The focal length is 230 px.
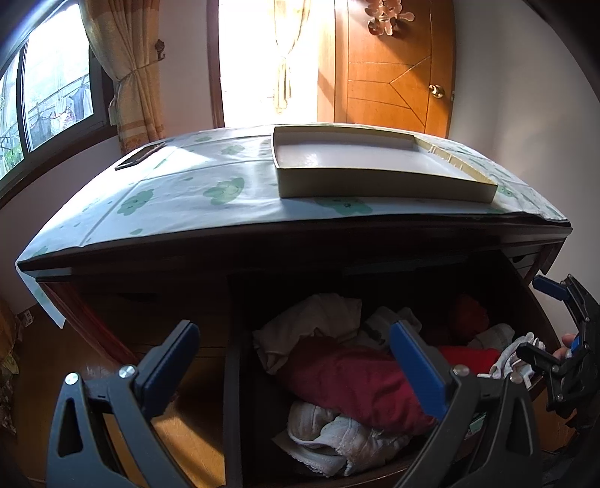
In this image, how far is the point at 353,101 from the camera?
1.093 meters

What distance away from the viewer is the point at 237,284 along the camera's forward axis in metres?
0.227

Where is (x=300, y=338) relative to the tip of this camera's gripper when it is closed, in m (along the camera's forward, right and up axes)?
(0.084, 0.007, -0.044)

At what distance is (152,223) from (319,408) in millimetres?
216

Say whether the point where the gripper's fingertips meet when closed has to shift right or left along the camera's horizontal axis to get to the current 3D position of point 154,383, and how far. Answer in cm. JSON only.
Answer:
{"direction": "left", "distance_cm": 4.7}

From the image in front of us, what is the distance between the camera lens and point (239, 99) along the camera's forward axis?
2.213m

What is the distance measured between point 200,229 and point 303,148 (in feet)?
0.800

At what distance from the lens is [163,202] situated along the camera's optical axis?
208mm

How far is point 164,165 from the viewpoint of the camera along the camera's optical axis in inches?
12.44

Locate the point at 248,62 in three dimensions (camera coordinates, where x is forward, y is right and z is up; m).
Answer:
(1.952, -0.539, 2.323)

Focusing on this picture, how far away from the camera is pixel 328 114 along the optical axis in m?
1.332

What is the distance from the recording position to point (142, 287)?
7.39 inches

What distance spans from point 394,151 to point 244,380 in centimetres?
41.8

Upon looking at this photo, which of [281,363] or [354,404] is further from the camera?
[281,363]

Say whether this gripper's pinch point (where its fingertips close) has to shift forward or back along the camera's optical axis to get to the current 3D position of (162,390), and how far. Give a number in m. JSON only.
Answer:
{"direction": "back", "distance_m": 0.068}

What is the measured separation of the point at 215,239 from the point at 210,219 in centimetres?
2.1

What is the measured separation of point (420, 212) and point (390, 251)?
0.048 m

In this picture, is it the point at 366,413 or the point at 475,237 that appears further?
the point at 475,237

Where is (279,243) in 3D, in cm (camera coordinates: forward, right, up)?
(17.6, -1.0, 1.2)

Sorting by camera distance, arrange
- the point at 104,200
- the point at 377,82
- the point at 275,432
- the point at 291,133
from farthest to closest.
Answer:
the point at 377,82, the point at 291,133, the point at 104,200, the point at 275,432

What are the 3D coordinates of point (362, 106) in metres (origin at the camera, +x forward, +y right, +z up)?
(1.060, 0.396, 0.870)

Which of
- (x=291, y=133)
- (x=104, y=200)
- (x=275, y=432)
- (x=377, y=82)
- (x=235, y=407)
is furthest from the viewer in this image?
(x=377, y=82)

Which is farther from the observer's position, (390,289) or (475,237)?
(390,289)

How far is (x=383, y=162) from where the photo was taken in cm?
29.7

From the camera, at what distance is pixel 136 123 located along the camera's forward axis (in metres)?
0.696

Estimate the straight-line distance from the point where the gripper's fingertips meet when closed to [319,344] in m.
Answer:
0.080

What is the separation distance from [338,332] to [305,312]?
0.131 feet
